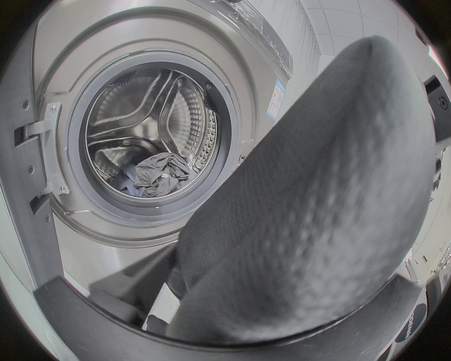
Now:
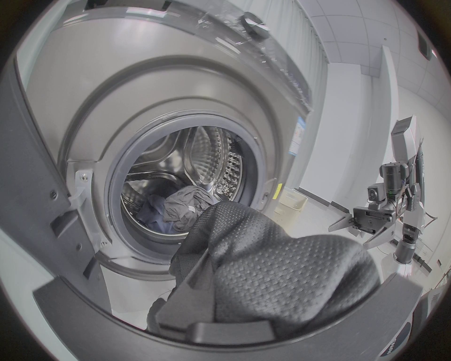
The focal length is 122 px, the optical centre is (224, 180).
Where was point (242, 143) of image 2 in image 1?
[213, 93]
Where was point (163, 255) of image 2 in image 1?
[128, 213]
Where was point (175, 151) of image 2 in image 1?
[153, 118]
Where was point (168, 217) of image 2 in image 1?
[139, 182]
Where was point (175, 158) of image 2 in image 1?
[152, 126]
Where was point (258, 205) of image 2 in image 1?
[233, 166]
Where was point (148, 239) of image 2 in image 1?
[112, 198]
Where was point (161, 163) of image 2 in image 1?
[138, 130]
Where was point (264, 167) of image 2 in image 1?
[238, 121]
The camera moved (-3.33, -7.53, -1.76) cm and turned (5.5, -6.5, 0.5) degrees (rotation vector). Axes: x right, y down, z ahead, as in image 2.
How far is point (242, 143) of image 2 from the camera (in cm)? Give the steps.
Match in image 1: (213, 93)
Lens distortion: too large to triangulate
Depth ≈ 23.4 cm
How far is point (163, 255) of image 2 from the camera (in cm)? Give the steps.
Match in image 1: (128, 213)
Lens distortion: too large to triangulate
Depth ≈ 21.9 cm
